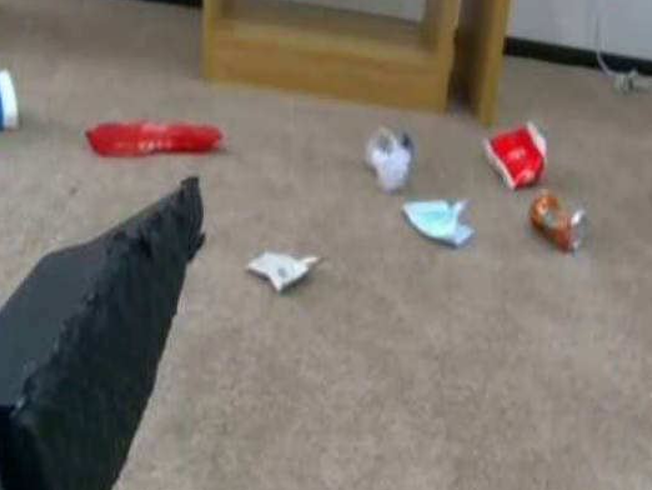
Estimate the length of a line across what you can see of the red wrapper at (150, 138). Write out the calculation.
True size ≈ 21.6 cm
Edge pixels: (89, 141), (221, 136)
Size in the image = √((221 − 89)² + (141 − 136)²) = 132 px
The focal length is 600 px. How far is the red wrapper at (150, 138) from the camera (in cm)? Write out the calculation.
Depth = focal length × true size / size in the image = 600 × 21.6 / 132 = 98.2 cm
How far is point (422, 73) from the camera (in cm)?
141.5
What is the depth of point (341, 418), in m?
0.644
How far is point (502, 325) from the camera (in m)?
0.823
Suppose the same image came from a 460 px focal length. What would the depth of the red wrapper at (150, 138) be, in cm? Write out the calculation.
Depth = focal length × true size / size in the image = 460 × 21.6 / 132 = 75.3 cm
